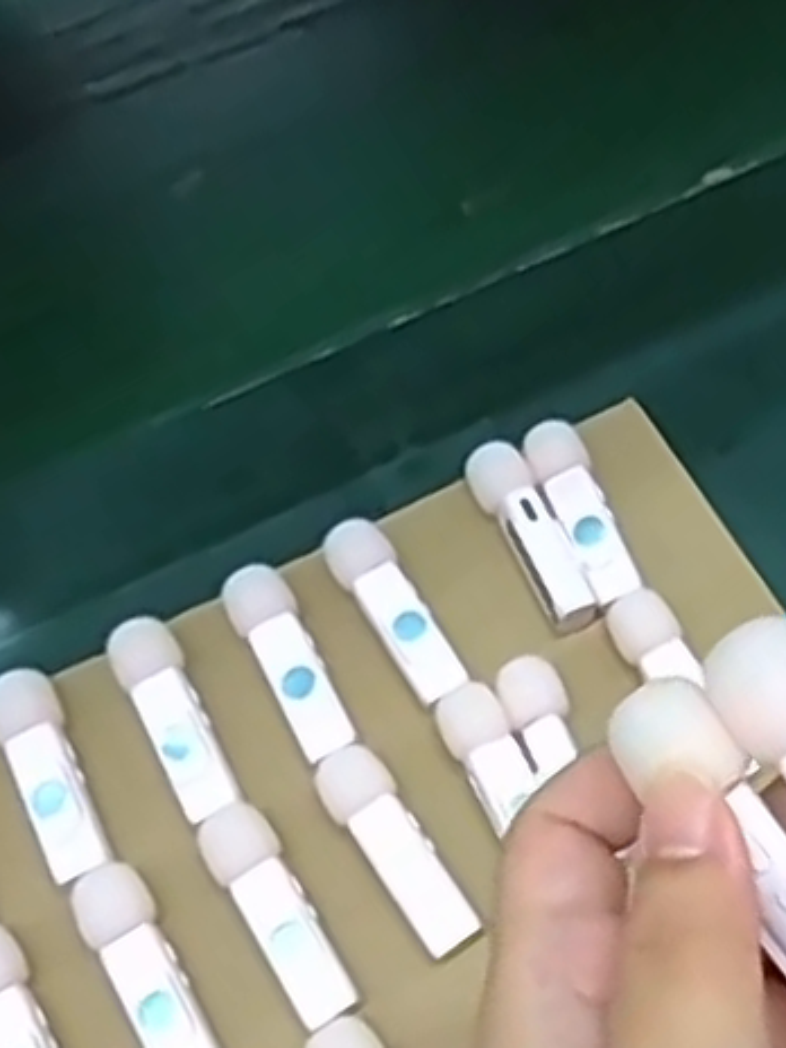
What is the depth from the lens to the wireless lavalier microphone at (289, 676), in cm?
40.5
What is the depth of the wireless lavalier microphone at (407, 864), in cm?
38.1
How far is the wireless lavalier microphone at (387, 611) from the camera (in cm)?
41.4
